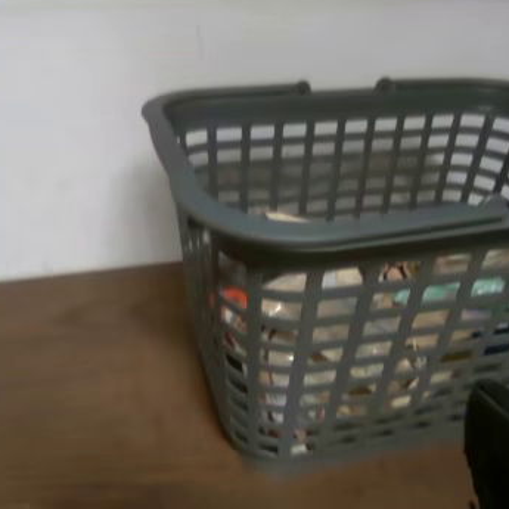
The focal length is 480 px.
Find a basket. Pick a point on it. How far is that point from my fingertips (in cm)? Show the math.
Where the fingertips would meet: pixel (192, 413), depth ≈ 9.5 cm
Basket: pixel (422, 219), depth ≈ 25.2 cm
Forward = object depth - fingertip depth = 25.2 - 9.5 = 15.7 cm
Right of the fingertips ≈ 12.0 cm
Down from the fingertips ≈ -4.7 cm
Straight-line distance = √(forward² + right² + down²) = √(15.7² + 12.0² + (-4.7)²) = 20.3 cm
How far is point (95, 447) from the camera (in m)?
0.451
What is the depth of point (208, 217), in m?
0.251
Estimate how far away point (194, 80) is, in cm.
59.3
